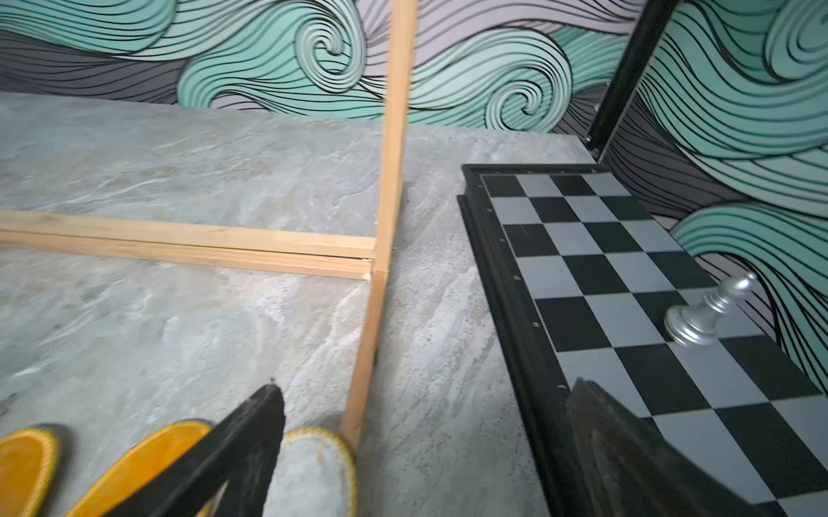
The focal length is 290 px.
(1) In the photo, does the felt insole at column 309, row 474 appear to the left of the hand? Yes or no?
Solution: yes
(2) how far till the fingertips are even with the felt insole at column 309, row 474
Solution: 3.4 cm
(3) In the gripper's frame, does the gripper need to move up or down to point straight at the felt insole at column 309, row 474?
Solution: down
